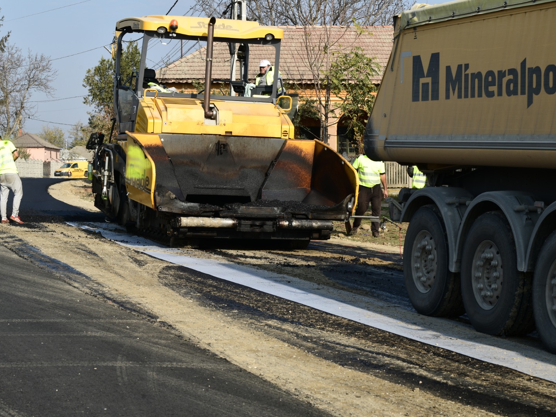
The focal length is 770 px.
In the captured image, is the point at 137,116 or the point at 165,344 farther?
the point at 137,116

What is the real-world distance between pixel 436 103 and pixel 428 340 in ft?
7.33

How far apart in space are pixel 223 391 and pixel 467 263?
2.90m

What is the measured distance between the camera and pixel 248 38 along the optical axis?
1317 cm

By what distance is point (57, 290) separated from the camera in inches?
299

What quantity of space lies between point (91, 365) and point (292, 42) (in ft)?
86.7

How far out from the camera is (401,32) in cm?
757

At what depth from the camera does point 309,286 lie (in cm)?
835

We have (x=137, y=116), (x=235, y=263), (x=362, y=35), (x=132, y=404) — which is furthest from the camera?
(x=362, y=35)

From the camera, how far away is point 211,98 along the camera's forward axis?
1282 centimetres

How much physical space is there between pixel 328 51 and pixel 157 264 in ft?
49.9

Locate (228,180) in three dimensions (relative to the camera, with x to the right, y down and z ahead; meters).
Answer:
(-0.77, -0.43, 12.03)

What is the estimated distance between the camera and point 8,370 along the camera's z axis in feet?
15.6

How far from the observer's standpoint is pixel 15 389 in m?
4.40

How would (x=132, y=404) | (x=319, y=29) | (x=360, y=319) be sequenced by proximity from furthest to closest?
(x=319, y=29)
(x=360, y=319)
(x=132, y=404)

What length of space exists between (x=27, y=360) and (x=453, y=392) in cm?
269

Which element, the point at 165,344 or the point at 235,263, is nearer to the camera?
the point at 165,344

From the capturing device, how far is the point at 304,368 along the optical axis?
5.01m

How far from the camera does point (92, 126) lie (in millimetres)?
45723

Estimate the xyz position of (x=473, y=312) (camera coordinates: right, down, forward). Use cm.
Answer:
(162, 87, 646)

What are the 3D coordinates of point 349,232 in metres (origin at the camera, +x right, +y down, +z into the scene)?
(1.34, 0.45, 14.53)

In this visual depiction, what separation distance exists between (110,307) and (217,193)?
17.2 ft

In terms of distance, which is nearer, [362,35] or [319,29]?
[319,29]
